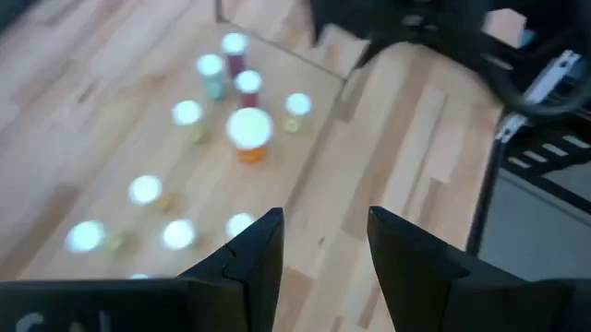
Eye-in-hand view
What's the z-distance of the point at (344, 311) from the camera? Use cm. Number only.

37.9

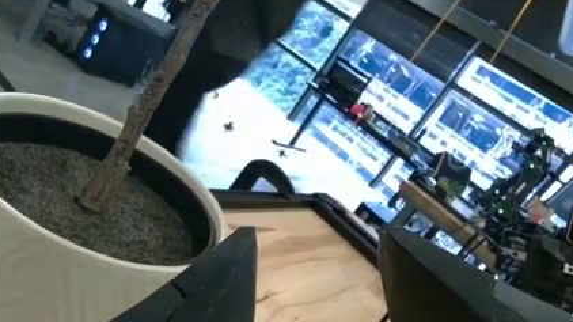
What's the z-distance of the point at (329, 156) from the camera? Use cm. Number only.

404.3

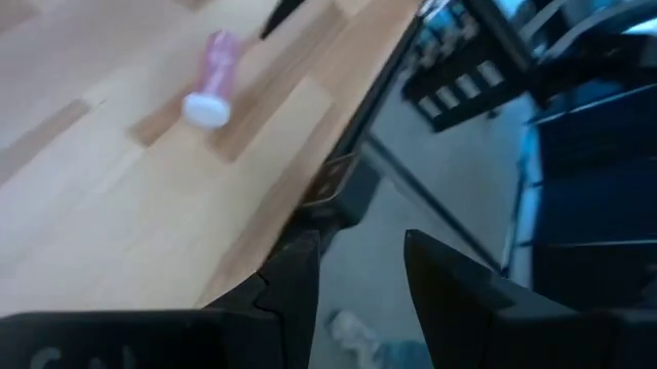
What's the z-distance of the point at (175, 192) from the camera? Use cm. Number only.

20.1

